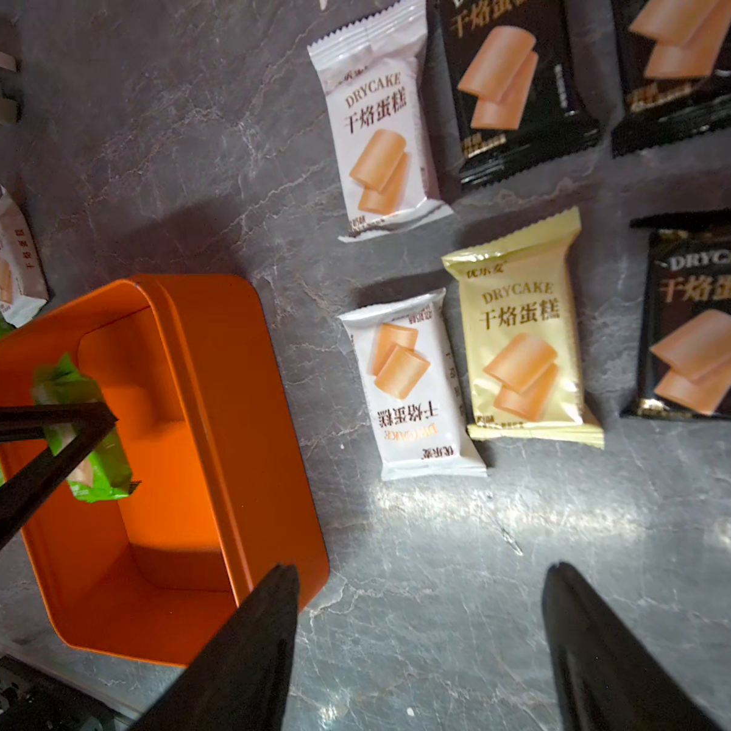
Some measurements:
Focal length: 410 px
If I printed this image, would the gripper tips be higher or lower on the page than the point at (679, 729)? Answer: In the image, the gripper tips appear higher than the point at (679, 729).
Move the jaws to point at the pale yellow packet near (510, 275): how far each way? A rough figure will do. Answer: Jog 4 cm to the right and 4 cm up.
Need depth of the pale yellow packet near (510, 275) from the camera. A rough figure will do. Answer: I'd say 16 cm.
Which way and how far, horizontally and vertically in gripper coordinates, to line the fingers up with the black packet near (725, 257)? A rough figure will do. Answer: The sideways and vertical offset from the gripper's axis to the black packet near (725, 257) is 10 cm to the right and 6 cm up.
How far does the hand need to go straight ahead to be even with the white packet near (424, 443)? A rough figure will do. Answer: 9 cm forward.
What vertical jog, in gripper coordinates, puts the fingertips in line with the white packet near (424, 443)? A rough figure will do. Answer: The TCP, moving up or down in the tool frame to center on the white packet near (424, 443), needs to go 3 cm down.
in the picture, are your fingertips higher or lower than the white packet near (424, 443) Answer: The fingertips are lower in the picture.
